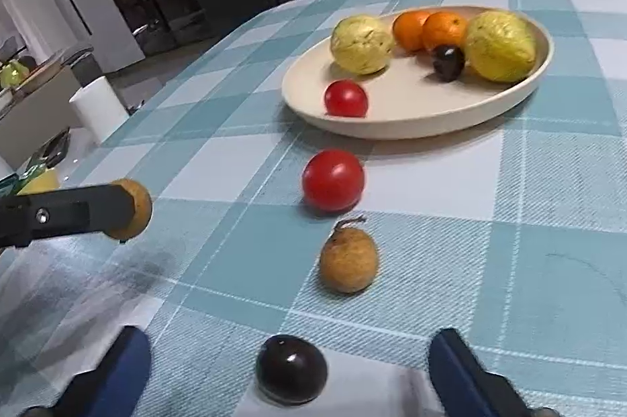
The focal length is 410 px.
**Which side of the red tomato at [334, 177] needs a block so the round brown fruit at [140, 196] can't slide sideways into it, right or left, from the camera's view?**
Left.

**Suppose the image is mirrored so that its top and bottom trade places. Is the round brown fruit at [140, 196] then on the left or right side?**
Left.

